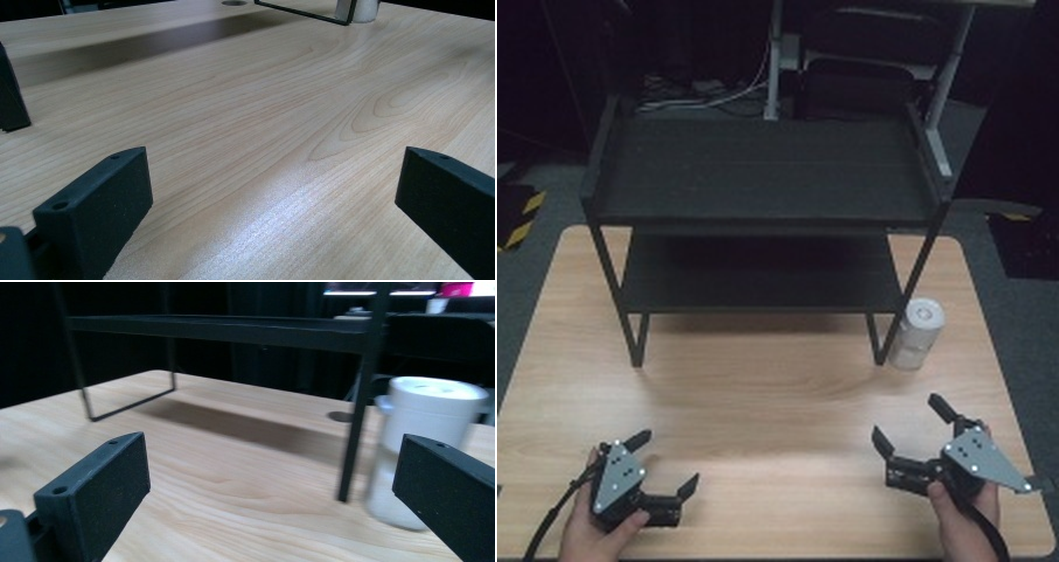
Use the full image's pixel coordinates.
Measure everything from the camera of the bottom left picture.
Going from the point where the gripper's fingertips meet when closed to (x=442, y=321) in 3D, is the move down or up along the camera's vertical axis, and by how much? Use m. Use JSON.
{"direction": "up", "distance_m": 0.381}

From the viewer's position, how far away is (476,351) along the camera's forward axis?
93.2cm

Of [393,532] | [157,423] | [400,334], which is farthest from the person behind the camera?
[400,334]

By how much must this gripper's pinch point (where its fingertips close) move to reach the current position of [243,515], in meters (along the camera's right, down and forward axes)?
(-0.013, 0.092, 0.153)

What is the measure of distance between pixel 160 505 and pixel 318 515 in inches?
6.77

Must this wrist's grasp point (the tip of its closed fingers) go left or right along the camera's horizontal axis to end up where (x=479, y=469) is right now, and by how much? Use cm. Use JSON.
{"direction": "right", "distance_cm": 5.3}

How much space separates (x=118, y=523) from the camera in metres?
0.07

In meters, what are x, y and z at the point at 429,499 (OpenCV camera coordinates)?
(0.056, 0.024, 0.077)

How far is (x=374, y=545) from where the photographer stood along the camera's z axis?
0.768 ft

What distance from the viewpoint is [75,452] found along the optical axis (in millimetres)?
374

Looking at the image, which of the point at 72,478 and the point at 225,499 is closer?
the point at 72,478

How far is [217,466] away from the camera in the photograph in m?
0.35

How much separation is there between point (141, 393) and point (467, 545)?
2.100 ft

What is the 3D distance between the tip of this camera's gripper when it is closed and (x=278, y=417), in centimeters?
38.7

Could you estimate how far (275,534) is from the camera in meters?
0.24

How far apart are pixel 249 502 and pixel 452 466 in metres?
0.23

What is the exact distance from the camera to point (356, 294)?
1.55 metres

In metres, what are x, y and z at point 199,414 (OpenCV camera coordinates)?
(-0.096, -0.015, 0.507)

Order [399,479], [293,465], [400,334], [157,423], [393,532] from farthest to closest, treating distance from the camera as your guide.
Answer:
[400,334] → [157,423] → [293,465] → [393,532] → [399,479]

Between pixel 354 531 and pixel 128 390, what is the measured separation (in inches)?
23.29

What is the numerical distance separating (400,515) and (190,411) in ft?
1.29

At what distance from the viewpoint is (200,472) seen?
333mm

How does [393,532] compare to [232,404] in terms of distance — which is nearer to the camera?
[393,532]

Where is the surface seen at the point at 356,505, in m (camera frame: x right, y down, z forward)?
(0.122, 0.093, 0.281)

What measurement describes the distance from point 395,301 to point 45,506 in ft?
6.19

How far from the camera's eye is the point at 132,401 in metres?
0.57
